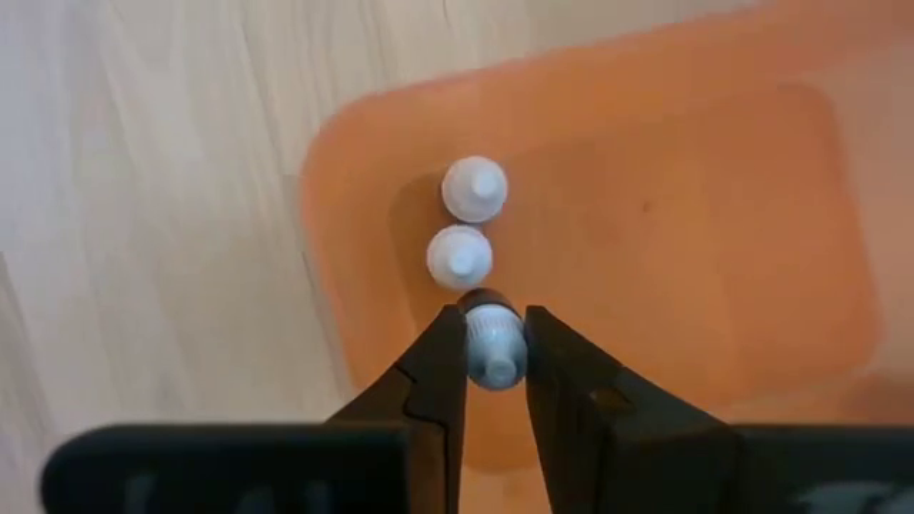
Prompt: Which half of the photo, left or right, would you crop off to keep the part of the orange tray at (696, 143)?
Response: Left.

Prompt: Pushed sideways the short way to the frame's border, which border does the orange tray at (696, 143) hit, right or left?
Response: Right.

